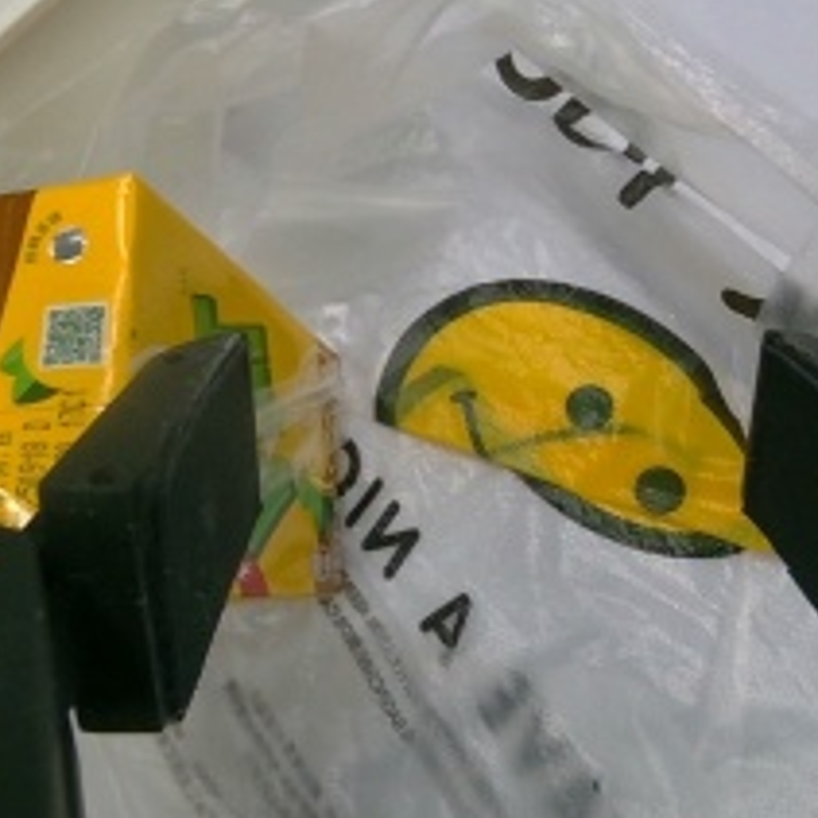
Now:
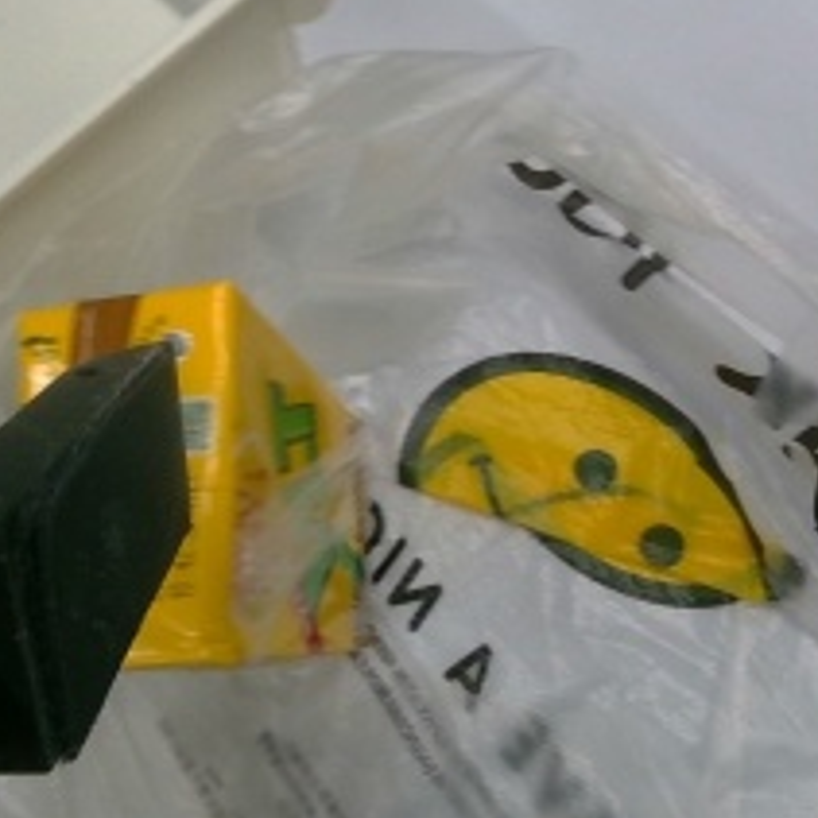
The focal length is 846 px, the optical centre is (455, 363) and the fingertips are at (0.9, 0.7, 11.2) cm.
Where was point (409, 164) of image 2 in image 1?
[368, 59]
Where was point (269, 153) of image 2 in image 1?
[209, 46]
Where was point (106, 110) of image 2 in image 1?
[37, 1]
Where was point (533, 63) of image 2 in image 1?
out of view
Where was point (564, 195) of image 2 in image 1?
[560, 105]
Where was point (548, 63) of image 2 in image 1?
out of view
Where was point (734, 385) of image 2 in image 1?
[741, 311]
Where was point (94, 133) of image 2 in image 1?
[27, 29]
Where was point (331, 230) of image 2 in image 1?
[298, 143]
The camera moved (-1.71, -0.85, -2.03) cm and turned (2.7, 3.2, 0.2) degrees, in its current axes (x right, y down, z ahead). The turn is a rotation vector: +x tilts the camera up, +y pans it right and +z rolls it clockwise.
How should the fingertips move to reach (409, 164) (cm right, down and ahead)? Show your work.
Same point in image 1: (368, 59)
Lens distortion: small
With the camera's turn undone = (368, 59) rotated by (-2.7, -3.2, -0.2) degrees = (321, 102)
Disparity in x = 321 - 409 = -88 px
Pixels from centre = 321 - 455 = -134 px
Depth = (focal length · move right - pixels from centre · move ahead) / disparity = (846 · (-1.71) - (-134) · (-2.03)) / (-88) = (-1446.66 - 272.02) / (-88) = -1718.68 / (-88) = 19.5 cm
Right of the camera = (x - centre x) · depth / focal length = (409 - 455) · 19.5 / 846 = -1.1 cm
Down from the camera = (y - centre y) · depth / focal length = (164 - 363) · 19.5 / 846 = -4.6 cm
Offset = (right, down, depth) - fingertips = (-1.1, -4.6, 19.5) - (0.9, 0.7, 11.2) = (-2.0, -5.3, 8.3) cm
Would closing now pinch that exact spot? no
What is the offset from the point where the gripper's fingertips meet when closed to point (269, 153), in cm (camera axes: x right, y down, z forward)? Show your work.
Same point in image 1: (209, 46)
Lens distortion: small
With the camera's turn undone = (209, 46) rotated by (-2.7, -3.2, -0.2) degrees = (160, 86)
Disparity in x = 160 - 269 = -109 px
Pixels from centre = 160 - 455 = -295 px
Depth = (focal length · move right - pixels from centre · move ahead) / disparity = (846 · (-1.71) - (-295) · (-2.03)) / (-109) = (-1446.66 - 598.85) / (-109) = -2045.51 / (-109) = 18.8 cm
Right of the camera = (x - centre x) · depth / focal length = (269 - 455) · 18.8 / 846 = -4.1 cm
Down from the camera = (y - centre y) · depth / focal length = (153 - 363) · 18.8 / 846 = -4.7 cm
Offset = (right, down, depth) - fingertips = (-4.1, -4.7, 18.8) - (0.9, 0.7, 11.2) = (-5.0, -5.4, 7.6) cm
Would closing now pinch that exact spot? no
